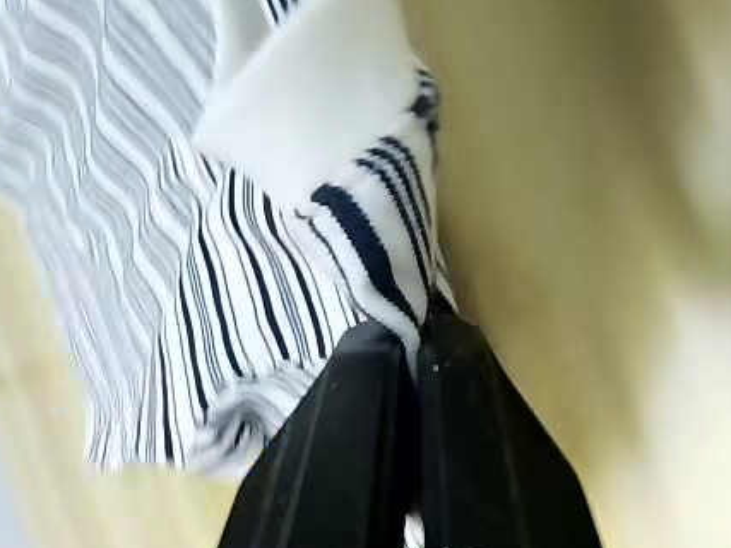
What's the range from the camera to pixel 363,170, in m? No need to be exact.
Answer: Its depth is about 0.08 m.
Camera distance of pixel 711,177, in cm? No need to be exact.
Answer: 9 cm or so.
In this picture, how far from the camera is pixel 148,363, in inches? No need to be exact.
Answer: I'd estimate 9 in.
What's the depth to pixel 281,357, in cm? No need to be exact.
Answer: Estimated at 16 cm.
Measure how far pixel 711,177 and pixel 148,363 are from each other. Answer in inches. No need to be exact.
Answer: I get 9 in.
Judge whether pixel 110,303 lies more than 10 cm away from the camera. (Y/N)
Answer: Y
